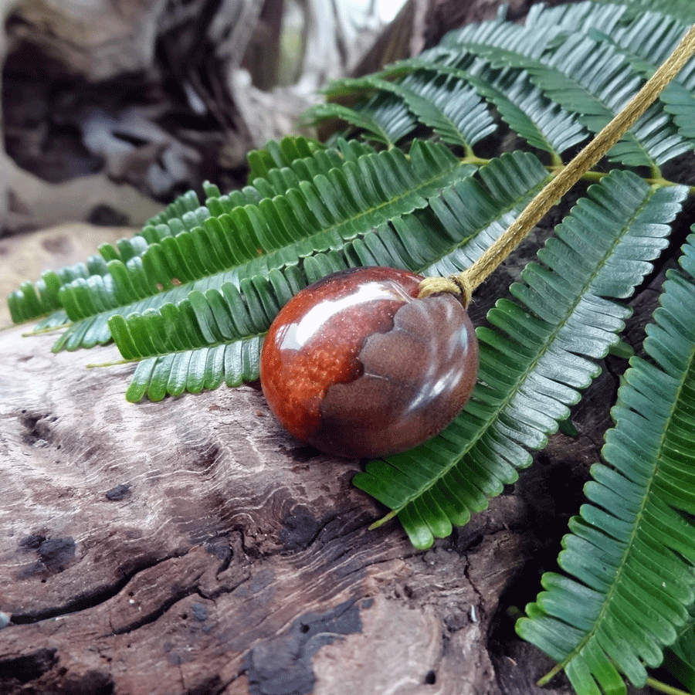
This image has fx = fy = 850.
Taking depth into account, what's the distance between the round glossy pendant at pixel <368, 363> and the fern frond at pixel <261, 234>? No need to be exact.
I get 41 millimeters.
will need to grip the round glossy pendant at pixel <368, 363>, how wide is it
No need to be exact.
I'd estimate 30 millimeters.
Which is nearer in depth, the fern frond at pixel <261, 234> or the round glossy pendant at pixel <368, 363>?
It looks like the round glossy pendant is nearer.
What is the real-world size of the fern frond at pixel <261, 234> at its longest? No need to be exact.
Around 80 millimeters long.
